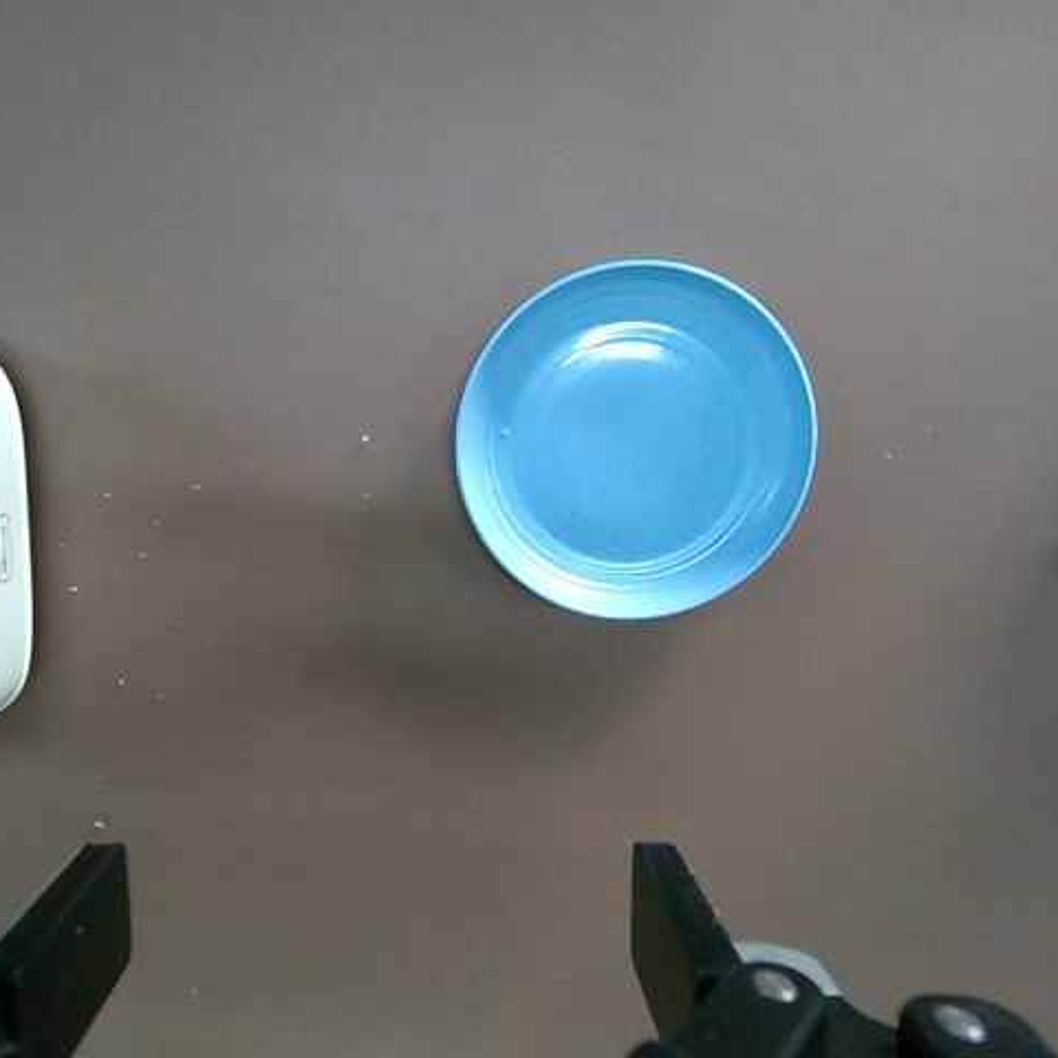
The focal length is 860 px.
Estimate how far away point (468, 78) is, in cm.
45.1
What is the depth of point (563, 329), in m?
0.468
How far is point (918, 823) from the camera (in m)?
0.544
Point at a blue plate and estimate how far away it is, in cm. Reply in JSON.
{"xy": [638, 430], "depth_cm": 48.4}
